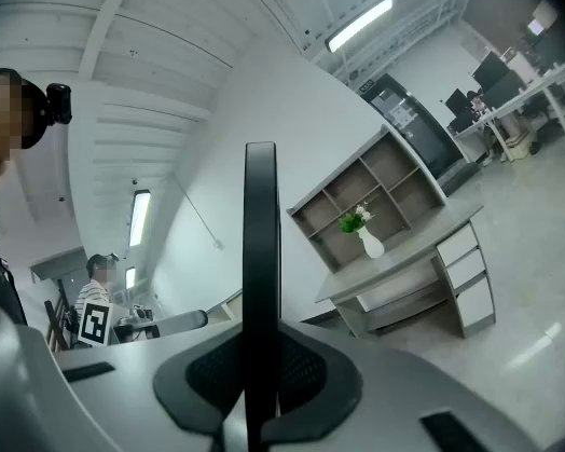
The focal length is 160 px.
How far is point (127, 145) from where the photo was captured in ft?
4.062

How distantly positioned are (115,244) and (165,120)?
7.758ft

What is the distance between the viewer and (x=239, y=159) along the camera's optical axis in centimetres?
151.8

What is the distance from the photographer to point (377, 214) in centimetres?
107.8

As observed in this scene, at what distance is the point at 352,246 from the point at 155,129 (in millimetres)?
2304

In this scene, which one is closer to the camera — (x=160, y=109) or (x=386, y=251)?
(x=386, y=251)

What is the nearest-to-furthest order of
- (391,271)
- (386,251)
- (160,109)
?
(391,271) → (386,251) → (160,109)

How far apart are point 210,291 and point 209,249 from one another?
2.325 ft

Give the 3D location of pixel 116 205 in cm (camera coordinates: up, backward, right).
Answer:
(34.7, -163.2, -228.5)

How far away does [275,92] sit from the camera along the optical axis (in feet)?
4.018

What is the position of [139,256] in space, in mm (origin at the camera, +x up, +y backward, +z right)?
(-637, -2910, -3275)

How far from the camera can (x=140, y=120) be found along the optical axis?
1.169m

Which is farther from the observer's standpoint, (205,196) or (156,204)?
(156,204)

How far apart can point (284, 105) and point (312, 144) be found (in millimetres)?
436

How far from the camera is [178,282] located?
262.5 cm

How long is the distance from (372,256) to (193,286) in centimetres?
264.0

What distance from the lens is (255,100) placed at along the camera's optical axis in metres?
1.324

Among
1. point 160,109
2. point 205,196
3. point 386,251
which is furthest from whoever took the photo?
point 205,196

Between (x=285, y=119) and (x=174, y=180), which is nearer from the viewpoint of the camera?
(x=285, y=119)

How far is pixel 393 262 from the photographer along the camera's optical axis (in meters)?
0.727

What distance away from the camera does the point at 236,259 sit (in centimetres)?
178.6

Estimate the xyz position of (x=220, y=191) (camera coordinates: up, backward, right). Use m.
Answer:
(0.389, -1.706, -0.674)

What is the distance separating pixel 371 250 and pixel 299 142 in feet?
3.107
